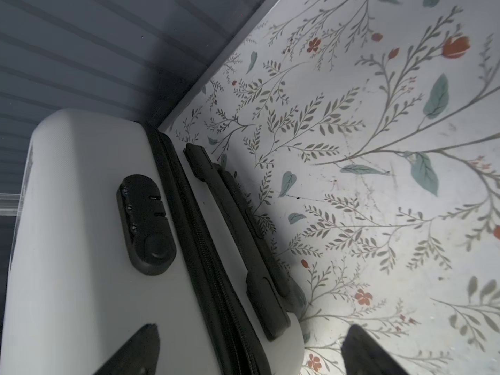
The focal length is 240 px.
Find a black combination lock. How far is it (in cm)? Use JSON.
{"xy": [146, 224], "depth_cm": 17.7}
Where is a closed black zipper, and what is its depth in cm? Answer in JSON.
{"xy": [208, 260], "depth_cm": 19.7}
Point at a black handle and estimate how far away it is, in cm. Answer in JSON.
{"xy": [236, 224], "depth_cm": 23.4}
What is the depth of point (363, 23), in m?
0.222
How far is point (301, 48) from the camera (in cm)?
26.7
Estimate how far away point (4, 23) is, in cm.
28.4
